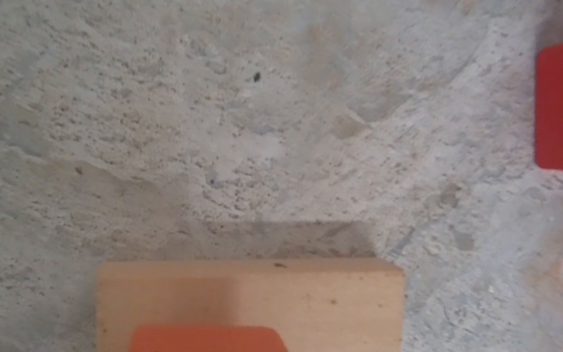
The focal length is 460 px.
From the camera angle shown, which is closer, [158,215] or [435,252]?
[158,215]

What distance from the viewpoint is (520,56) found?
13.7cm

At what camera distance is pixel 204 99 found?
0.11 metres

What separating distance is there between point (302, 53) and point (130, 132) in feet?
0.15

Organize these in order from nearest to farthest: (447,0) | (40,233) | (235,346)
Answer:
1. (235,346)
2. (40,233)
3. (447,0)

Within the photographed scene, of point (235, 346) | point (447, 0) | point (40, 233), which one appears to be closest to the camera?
point (235, 346)

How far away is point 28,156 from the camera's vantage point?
4.06 inches

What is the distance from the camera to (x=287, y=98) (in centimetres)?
12.0

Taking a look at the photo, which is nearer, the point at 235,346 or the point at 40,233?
the point at 235,346

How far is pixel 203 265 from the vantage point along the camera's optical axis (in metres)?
0.11

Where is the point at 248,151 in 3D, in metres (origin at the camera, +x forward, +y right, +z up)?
(0.118, -0.009, 0.005)

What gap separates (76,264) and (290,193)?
2.25 inches

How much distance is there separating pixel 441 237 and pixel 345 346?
0.04 m

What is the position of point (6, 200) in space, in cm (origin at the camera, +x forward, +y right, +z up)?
(10.2, -6.7, -0.6)

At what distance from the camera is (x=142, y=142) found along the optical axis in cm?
11.0

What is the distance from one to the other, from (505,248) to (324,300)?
0.06 meters

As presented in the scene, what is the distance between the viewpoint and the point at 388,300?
117mm

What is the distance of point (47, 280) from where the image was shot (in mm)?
106

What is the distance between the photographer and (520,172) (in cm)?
14.0

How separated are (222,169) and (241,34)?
0.03 meters

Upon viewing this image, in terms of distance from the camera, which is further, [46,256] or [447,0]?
[447,0]

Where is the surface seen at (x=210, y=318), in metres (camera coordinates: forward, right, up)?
(0.104, -0.017, -0.031)

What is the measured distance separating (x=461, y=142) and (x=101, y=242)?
0.10m
